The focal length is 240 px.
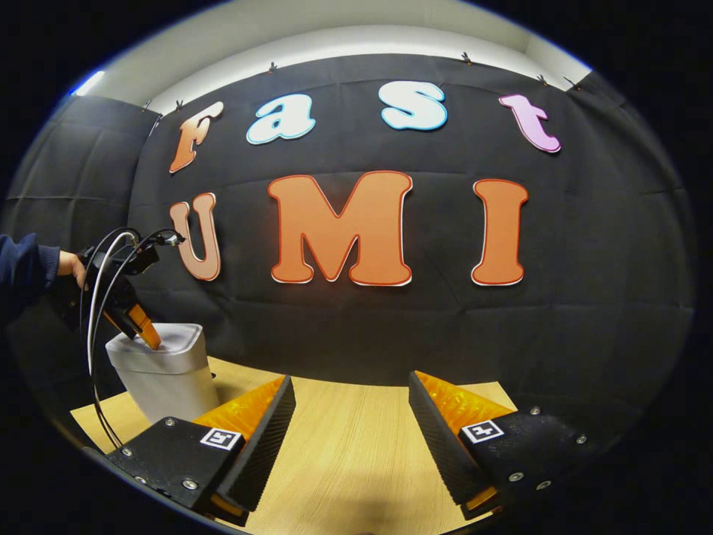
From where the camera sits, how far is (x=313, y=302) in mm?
590

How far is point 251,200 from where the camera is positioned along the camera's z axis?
0.578m

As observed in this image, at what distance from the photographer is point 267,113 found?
22.16 inches

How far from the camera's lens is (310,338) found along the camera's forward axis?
0.620m

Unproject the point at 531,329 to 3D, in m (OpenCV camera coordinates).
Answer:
(0.501, 0.192, 0.518)

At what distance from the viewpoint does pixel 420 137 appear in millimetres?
495

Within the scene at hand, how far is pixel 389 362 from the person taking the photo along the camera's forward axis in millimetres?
601

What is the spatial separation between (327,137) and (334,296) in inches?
18.46

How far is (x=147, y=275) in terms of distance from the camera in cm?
70.2

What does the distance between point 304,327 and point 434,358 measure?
0.367m

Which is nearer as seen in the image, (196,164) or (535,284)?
(535,284)

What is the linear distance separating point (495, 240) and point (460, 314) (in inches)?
8.79

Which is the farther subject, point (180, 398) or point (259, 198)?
point (259, 198)

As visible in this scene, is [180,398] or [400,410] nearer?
[180,398]

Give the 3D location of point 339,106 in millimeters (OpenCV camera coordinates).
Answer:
(-37, -509, 518)

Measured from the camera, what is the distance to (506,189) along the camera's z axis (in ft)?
1.569

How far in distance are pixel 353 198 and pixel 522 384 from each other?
82.8cm

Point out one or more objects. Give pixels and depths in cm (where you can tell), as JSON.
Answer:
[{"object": "dark sleeve", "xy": [25, 263]}, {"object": "worktop", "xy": [347, 454], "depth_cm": 34.8}]
